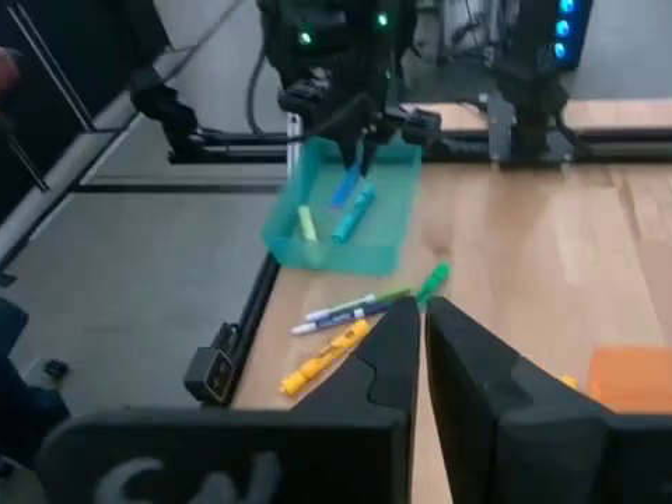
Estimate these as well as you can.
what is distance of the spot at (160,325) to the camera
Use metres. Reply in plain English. I'd estimate 1.73 m.
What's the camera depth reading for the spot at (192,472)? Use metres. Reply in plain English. Depth: 0.04 m.
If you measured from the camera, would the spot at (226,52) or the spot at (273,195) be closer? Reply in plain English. Should be the spot at (273,195).
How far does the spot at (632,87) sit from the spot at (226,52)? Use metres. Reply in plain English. Best guess: 2.71 m.
